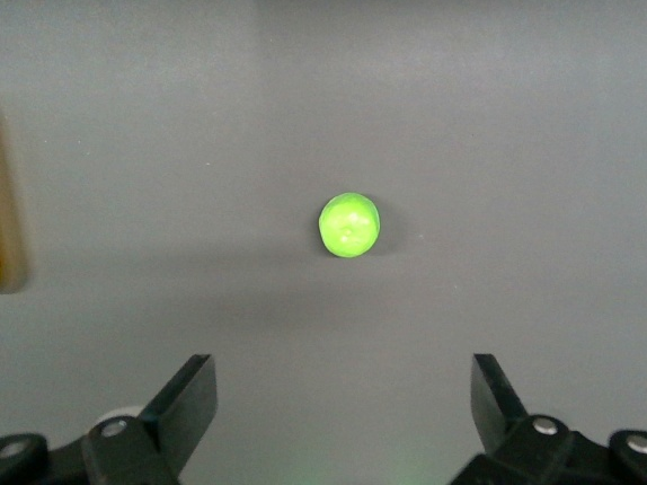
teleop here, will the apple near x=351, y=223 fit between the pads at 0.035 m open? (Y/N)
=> N
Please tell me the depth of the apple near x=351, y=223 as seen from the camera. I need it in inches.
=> 20.2 in
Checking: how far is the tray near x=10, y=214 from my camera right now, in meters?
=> 0.576 m
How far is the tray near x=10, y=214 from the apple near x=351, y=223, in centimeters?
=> 46.0 cm
